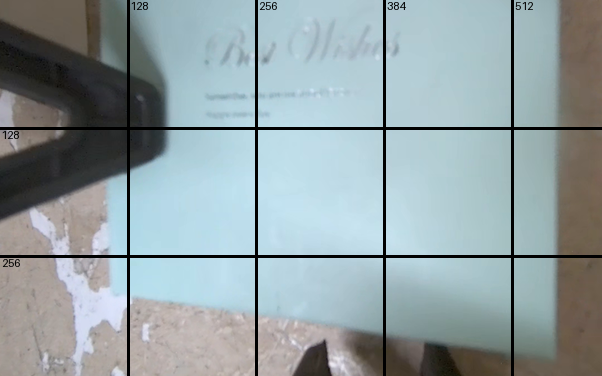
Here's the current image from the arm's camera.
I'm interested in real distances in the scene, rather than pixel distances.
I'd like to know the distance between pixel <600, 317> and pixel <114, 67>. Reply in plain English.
I get 12.4 cm.
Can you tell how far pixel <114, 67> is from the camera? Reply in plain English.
Depth: 9.1 cm.
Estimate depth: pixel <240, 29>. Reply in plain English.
7.7 cm from the camera.
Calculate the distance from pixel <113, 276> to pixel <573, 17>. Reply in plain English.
~11.9 cm
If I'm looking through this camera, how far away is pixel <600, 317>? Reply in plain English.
I'd say 7.9 cm.
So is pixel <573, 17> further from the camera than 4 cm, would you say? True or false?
True.
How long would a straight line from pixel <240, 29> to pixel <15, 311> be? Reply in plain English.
Looks like 15.8 cm.
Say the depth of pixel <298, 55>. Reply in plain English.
Around 7.2 cm.
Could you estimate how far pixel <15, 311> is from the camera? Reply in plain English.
17.7 cm, roughly.
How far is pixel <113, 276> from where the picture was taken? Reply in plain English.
I'd say 9.5 cm.
